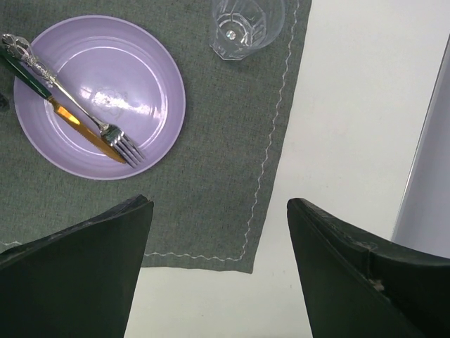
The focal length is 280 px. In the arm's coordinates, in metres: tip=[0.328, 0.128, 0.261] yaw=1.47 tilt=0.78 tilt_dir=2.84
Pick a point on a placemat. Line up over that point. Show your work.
Placemat: at (209, 188)
Spot straight below the gripper: (186, 161)
Offset right in the image ≈ 0.033 m
Offset up in the image ≈ -0.039 m
Image right, in the arm's axes = (cos(yaw), sin(yaw)) = (cos(1.47), sin(1.47)) = (0.101, 0.995)
Image up, in the arm's axes = (-sin(yaw), cos(yaw)) = (-0.995, 0.101)
Move = offset right × image right + offset up × image up = 0.033 × (0.101, 0.995) + (-0.039) × (-0.995, 0.101) = (0.042, 0.029) m
New position = tip + move = (0.328, 0.128) + (0.042, 0.029) = (0.370, 0.157) m
Length of the move = √(0.042² + 0.029²) = 0.051 m
Lined up to begin with (within 0.02 m)? 0.051 ≥ 0.02, so no
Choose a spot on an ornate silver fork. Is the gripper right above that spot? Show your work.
Ornate silver fork: at (17, 46)
Spot straight below the gripper: (186, 161)
Offset right in the image ≈ -0.190 m
Offset up in the image ≈ 0.135 m
Image right, in the arm's axes = (cos(yaw), sin(yaw)) = (cos(1.47), sin(1.47)) = (0.101, 0.995)
Image up, in the arm's axes = (-sin(yaw), cos(yaw)) = (-0.995, 0.101)
Move = offset right × image right + offset up × image up = -0.190 × (0.101, 0.995) + 0.135 × (-0.995, 0.101) = (-0.154, -0.175) m
New position = tip + move = (0.328, 0.128) + (-0.154, -0.175) = (0.174, -0.047) m
Length of the move = √((-0.154)² + (-0.175)²) = 0.233 m
Lined up (within 0.02 m)? 0.233 ≥ 0.02, so no
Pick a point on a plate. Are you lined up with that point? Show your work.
Plate: at (122, 75)
Spot straight below the gripper: (186, 161)
Offset right in the image ≈ -0.083 m
Offset up in the image ≈ 0.114 m
Image right, in the arm's axes = (cos(yaw), sin(yaw)) = (cos(1.47), sin(1.47)) = (0.101, 0.995)
Image up, in the arm's axes = (-sin(yaw), cos(yaw)) = (-0.995, 0.101)
Move = offset right × image right + offset up × image up = -0.083 × (0.101, 0.995) + 0.114 × (-0.995, 0.101) = (-0.122, -0.071) m
New position = tip + move = (0.328, 0.128) + (-0.122, -0.071) = (0.206, 0.057) m
Length of the move = √((-0.122)² + (-0.071)²) = 0.141 m
Lined up (within 0.02 m)? 0.141 ≥ 0.02, so no
